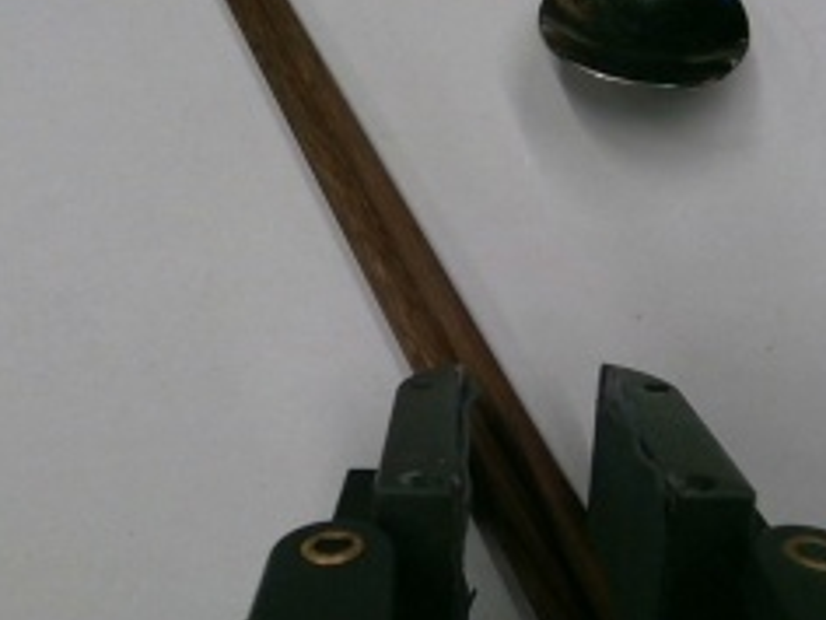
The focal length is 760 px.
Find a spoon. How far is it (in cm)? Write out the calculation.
Pixel: (642, 19)
Endpoints: (540, 19), (747, 19)
Size in pixels = 747 − 540 = 207 px
Actual size ≈ 3.5 cm
Depth = focal length × actual size / size in pixels = 760 × 3.5 / 207 = 12.9 cm
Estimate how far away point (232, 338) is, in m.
0.119
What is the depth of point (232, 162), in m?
0.131
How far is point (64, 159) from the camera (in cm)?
13.2
